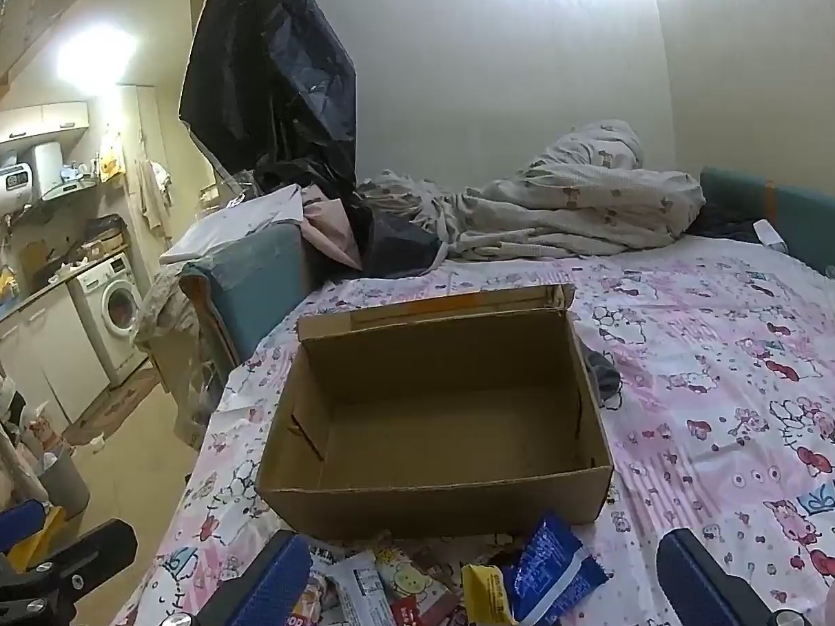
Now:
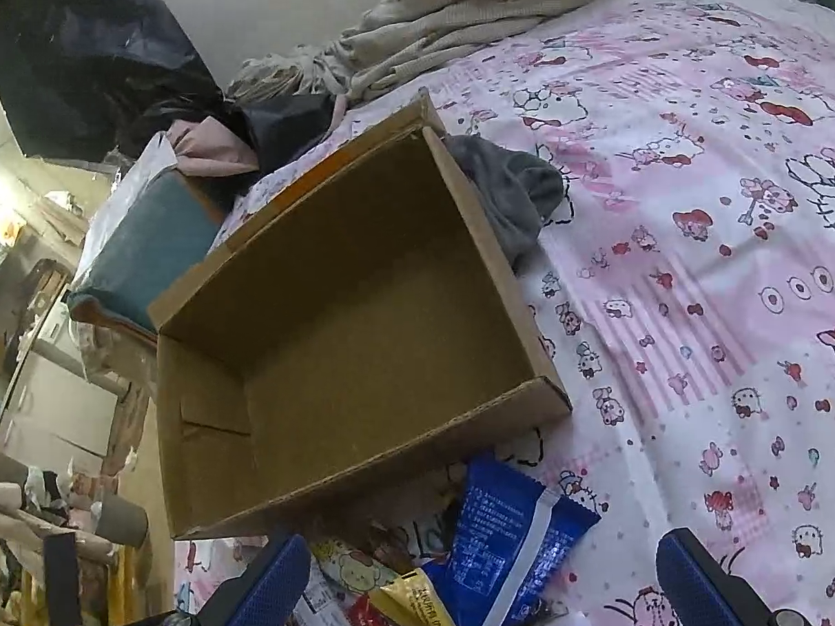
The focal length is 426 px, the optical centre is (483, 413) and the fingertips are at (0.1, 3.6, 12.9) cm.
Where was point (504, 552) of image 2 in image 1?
[552, 572]
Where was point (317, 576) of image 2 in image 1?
[371, 571]
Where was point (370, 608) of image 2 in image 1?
[413, 606]
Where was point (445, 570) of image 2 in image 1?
[513, 571]
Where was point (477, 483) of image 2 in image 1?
[545, 521]
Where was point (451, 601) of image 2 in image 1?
[512, 591]
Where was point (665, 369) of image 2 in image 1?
[662, 507]
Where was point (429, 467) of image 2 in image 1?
[481, 530]
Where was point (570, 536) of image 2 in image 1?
[589, 584]
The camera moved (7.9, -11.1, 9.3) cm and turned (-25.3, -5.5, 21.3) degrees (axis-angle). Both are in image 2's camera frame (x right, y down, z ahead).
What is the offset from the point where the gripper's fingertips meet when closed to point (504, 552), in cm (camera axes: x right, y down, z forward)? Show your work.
Match in image 1: (552, 572)
Lens distortion: small
Without the rotation = (552, 572) rotated by (25.3, 5.5, -21.3) degrees = (608, 340)
Parallax in y = 340 − 552 = -212 px
Pixels from centre = 340 − 413 = -73 px
Depth = (focal length × move down − pixels from centre × move ahead) ÷ parallax = (426 × (-11.1) − (-73) × 9.3) ÷ (-212) = (-4728.6 − (-678.9)) ÷ (-212) = -4049.7 ÷ (-212) = 19.1 cm
Right of the camera ≈ 1.0 cm
Down from the camera ≈ 6.5 cm
Offset = (right, down, depth) − fingertips = (1.0, 6.5, 19.1) − (0.1, 3.6, 12.9) = (0.9, 2.9, 6.2) cm
Is that point where the fingertips would close? no
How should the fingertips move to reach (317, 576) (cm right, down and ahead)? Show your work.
Match in image 1: (371, 571)
Lens distortion: large, but it mostly cancels out here
Without the rotation = (371, 571) rotated by (25.3, 5.5, -21.3) degrees = (446, 399)
Parallax in y = 399 − 576 = -177 px
Pixels from centre = 399 − 413 = -14 px
Depth = (focal length × move down − pixels from centre × move ahead) ÷ parallax = (426 × (-11.1) − (-14) × 9.3) ÷ (-177) = (-4728.6 − (-130.2)) ÷ (-177) = -4598.4 ÷ (-177) = 26.0 cm
Right of the camera ≈ -11.3 cm
Down from the camera ≈ 11.1 cm
Offset = (right, down, depth) − fingertips = (-11.3, 11.1, 26.0) − (0.1, 3.6, 12.9) = (-11.4, 7.5, 13.1) cm
Is that point where the fingertips would close? no
